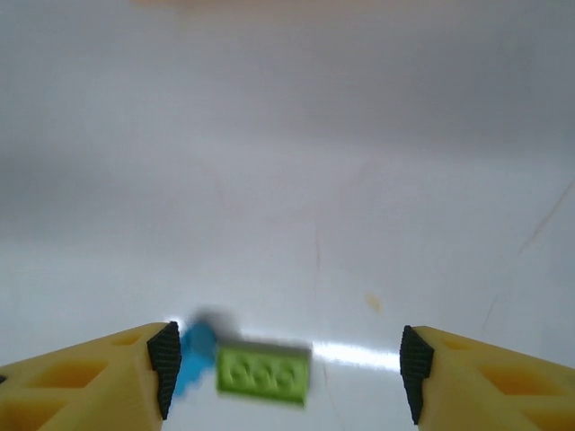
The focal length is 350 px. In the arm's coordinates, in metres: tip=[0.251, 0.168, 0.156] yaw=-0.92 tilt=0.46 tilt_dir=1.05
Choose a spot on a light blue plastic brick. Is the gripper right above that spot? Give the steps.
Light blue plastic brick: pixel (198, 352)
Where the gripper would land: (330, 255)
Offset right in the picture ≈ -0.082 m
Offset up in the picture ≈ -0.062 m
Picture right, in the arm's axes = (cos(yaw), sin(yaw)) = (cos(-0.92), sin(-0.92)) = (0.606, -0.796)
Picture up, in the arm's axes = (-sin(yaw), cos(yaw)) = (0.796, 0.606)
Move = offset right × picture right + offset up × picture up = -0.082 × (0.606, -0.796) + (-0.062) × (0.796, 0.606) = (-0.099, 0.028) m
Goal = tip + move = (0.251, 0.168) + (-0.099, 0.028) = (0.152, 0.196) m
Distance to move = √((-0.099)² + 0.028²) = 0.103 m
Lined up (within 0.02 m)? 0.103 ≥ 0.02, so no
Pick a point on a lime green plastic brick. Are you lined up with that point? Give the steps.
Lime green plastic brick: pixel (263, 375)
Where the gripper would land: (330, 255)
Offset right in the picture ≈ -0.044 m
Offset up in the picture ≈ -0.084 m
Picture right, in the arm's axes = (cos(yaw), sin(yaw)) = (cos(-0.92), sin(-0.92)) = (0.606, -0.796)
Picture up, in the arm's axes = (-sin(yaw), cos(yaw)) = (0.796, 0.606)
Move = offset right × picture right + offset up × picture up = -0.044 × (0.606, -0.796) + (-0.084) × (0.796, 0.606) = (-0.094, -0.016) m
Goal = tip + move = (0.251, 0.168) + (-0.094, -0.016) = (0.157, 0.152) m
Distance to move = √((-0.094)² + (-0.016)²) = 0.095 m
Lined up (within 0.02 m)? 0.095 ≥ 0.02, so no
